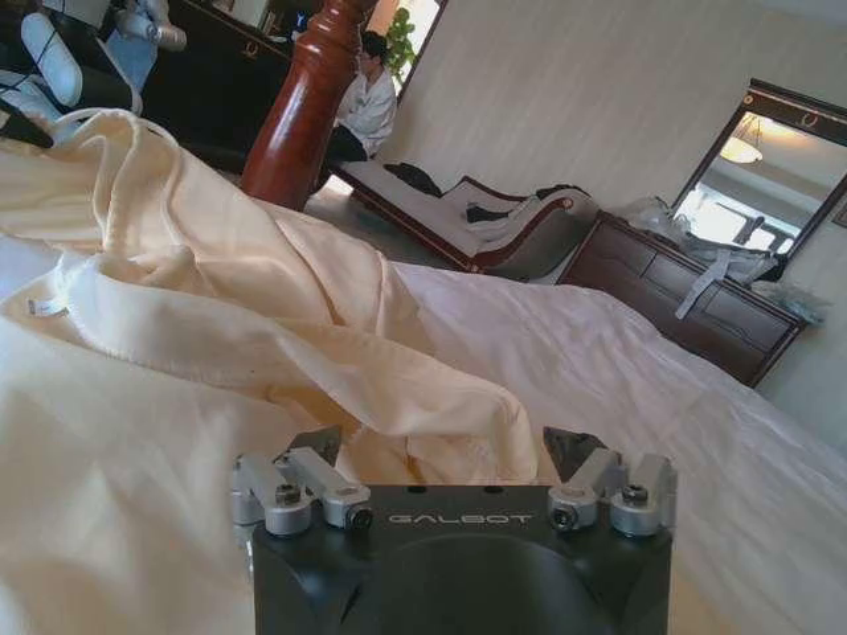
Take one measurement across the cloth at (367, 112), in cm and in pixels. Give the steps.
Physical span ≈ 45.9 cm
Endpoints: (353, 134), (391, 78)
Apparent span = √((391 − 353)² + (134 − 78)²) = 68 px
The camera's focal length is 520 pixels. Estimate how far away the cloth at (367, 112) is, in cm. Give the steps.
Depth = focal length × physical span ÷ apparent span = 520 × 45.9 ÷ 68 = 351.0 cm
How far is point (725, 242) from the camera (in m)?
2.748
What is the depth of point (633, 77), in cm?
331.3
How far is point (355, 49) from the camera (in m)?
0.685
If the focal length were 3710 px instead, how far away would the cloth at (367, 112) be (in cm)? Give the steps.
Depth = focal length × physical span ÷ apparent span = 3710 × 45.9 ÷ 68 = 2504.2 cm
